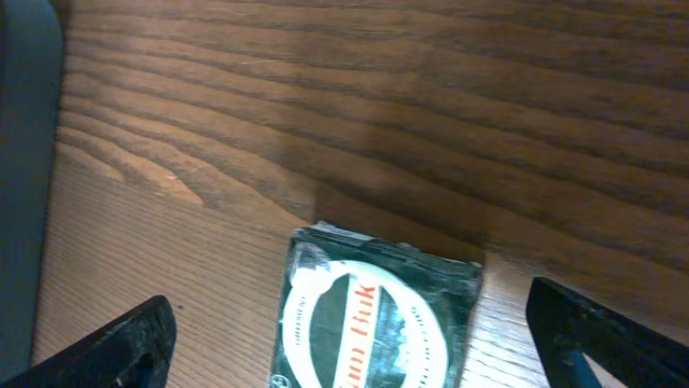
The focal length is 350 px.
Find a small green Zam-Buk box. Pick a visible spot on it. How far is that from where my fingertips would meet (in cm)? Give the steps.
Where the fingertips would meet: at (340, 320), depth ~ 9.5 cm
Small green Zam-Buk box: at (379, 298), depth ~ 10.6 cm
Ahead = object depth - fingertip depth = 10.6 - 9.5 = 1.1 cm
Right of the fingertips ~ 1.2 cm
Down from the fingertips ~ -0.3 cm
Distance = sqrt(ahead**2 + right**2 + down**2) = sqrt(1.1**2 + 1.2**2 + (-0.3)**2) = 1.7 cm
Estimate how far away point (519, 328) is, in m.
0.113
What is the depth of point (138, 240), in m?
0.189
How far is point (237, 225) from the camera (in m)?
0.160
